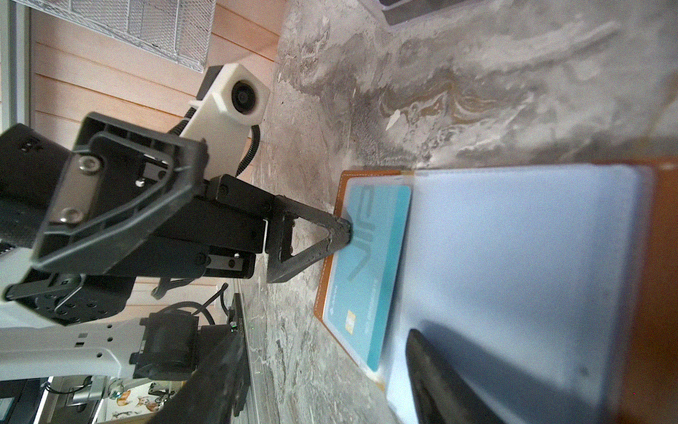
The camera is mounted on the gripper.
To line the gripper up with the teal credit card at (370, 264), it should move 27 millimeters to the right and 4 millimeters up.
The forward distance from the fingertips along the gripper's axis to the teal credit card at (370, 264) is 40 millimeters.
